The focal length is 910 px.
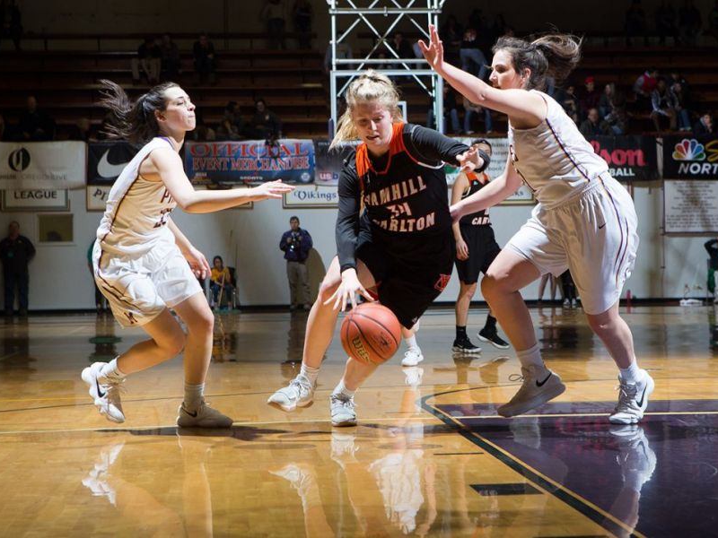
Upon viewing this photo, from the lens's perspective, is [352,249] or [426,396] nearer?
[352,249]

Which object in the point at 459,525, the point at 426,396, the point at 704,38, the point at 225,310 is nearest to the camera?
the point at 459,525

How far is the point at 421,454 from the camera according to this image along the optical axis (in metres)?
3.69

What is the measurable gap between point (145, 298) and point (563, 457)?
2024 mm

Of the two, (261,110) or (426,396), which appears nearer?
(426,396)

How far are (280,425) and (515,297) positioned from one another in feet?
4.35

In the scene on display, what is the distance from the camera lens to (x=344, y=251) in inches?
159

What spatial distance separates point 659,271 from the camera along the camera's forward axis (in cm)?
1837

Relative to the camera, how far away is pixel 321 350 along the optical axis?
4449 mm

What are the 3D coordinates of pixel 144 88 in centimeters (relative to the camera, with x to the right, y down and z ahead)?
(-449, -379, 1899)

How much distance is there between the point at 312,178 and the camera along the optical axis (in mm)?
17029

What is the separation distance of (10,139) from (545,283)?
10.5 metres

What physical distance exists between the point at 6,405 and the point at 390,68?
13229 mm

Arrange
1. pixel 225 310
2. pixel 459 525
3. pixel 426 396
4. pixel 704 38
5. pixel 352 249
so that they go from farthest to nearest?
pixel 704 38 → pixel 225 310 → pixel 426 396 → pixel 352 249 → pixel 459 525

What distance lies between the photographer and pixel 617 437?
13.0 feet

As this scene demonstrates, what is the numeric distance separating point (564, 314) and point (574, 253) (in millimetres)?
9792

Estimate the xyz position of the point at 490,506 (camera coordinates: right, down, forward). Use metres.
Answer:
(0.42, 0.75, 2.88)

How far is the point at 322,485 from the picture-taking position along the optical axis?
3.20m

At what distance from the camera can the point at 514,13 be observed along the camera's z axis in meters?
22.2

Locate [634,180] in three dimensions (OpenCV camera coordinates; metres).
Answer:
(5.39, -1.73, 17.72)

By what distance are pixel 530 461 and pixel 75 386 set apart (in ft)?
12.4

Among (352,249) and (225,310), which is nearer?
(352,249)

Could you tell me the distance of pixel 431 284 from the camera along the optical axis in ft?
14.2
